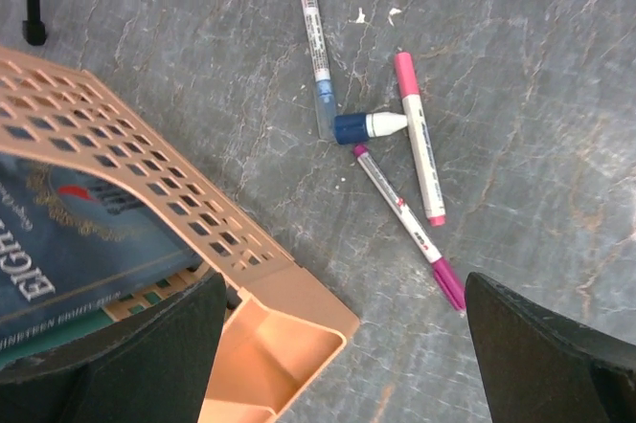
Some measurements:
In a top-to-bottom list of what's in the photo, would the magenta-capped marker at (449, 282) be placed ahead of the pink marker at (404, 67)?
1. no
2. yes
1.
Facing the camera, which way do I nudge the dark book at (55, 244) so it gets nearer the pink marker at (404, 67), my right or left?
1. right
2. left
2.
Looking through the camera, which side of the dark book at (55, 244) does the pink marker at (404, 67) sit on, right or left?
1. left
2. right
2.
